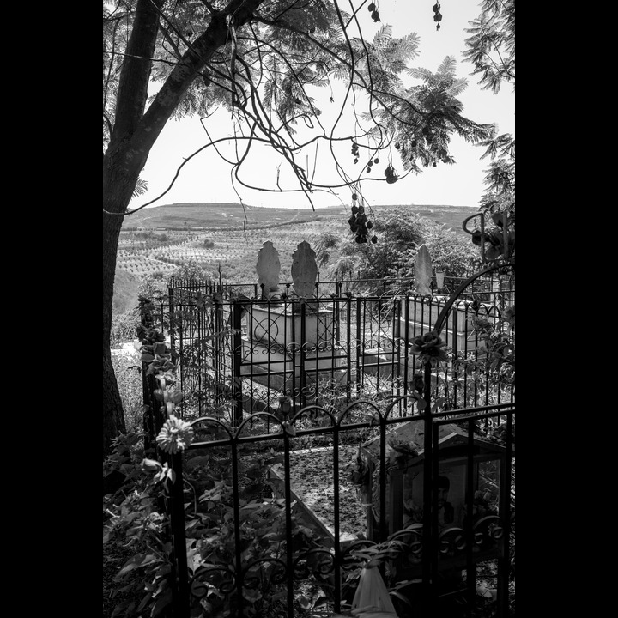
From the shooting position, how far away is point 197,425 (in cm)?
395

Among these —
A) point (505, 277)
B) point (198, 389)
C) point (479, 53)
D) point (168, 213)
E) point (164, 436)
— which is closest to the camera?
point (164, 436)

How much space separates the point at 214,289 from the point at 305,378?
5.33ft

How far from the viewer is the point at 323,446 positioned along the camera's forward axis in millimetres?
4711

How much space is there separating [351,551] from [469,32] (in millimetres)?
4303

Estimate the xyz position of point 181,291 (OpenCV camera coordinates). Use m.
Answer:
(-1.54, -0.21, 6.76)

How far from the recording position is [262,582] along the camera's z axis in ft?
7.32

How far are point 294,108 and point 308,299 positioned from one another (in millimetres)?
2248

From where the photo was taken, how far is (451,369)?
236 inches

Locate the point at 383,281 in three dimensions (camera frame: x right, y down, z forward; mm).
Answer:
(1828, -666, 13805)

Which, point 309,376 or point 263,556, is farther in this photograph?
point 309,376

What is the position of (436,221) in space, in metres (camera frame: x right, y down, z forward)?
(4.41, -3.01, 19.39)

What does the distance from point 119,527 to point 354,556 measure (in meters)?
1.07

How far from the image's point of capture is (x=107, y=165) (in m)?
4.61

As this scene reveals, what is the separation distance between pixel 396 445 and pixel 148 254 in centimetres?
2147

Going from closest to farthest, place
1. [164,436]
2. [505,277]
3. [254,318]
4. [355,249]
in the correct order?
[164,436]
[254,318]
[505,277]
[355,249]

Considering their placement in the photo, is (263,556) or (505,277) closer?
(263,556)

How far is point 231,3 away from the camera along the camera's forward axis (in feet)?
13.8

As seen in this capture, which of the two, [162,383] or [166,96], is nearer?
[162,383]

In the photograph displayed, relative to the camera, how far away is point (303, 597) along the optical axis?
2.21m

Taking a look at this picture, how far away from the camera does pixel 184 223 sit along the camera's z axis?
24891 millimetres

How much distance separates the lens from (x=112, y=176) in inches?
180

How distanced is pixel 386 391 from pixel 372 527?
3282 mm
